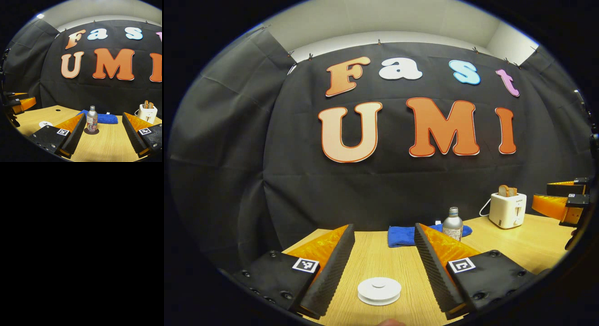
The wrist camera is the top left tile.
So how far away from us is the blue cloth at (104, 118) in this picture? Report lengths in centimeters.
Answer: about 46.3 cm
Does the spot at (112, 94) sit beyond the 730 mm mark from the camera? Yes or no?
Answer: no
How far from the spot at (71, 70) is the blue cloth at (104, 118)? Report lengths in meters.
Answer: about 0.593 m
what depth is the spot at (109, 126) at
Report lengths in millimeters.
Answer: about 372 mm
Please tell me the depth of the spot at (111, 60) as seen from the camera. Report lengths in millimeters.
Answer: about 542 mm
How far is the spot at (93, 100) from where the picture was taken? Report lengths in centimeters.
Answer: about 62.8 cm
